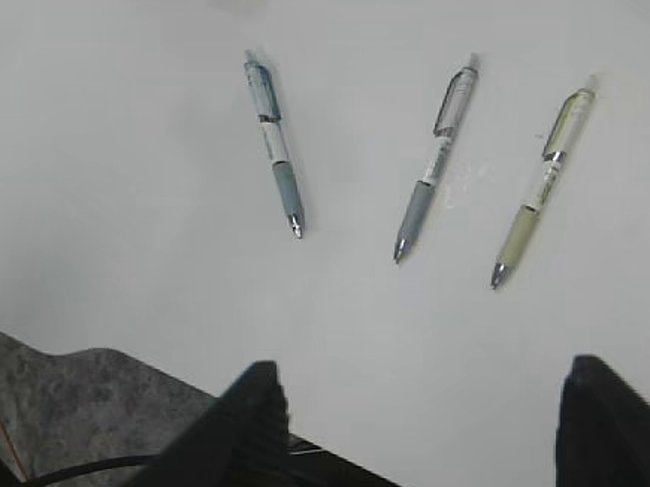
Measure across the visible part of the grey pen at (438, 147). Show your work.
Physical size ≈ 14.8 cm
Edge pixels: (397, 261), (473, 54)
Size in the image = √((473 - 397)² + (261 - 54)²) = 221 px
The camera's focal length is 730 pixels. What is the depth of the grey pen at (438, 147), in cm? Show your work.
Depth = focal length · physical size / size in the image = 730 · 14.8 / 221 = 48.9 cm
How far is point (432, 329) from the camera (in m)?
0.459
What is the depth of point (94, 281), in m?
0.536
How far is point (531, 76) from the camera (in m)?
0.480
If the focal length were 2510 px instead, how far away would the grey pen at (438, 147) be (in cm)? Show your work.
Depth = focal length · physical size / size in the image = 2510 · 14.8 / 221 = 168.1 cm
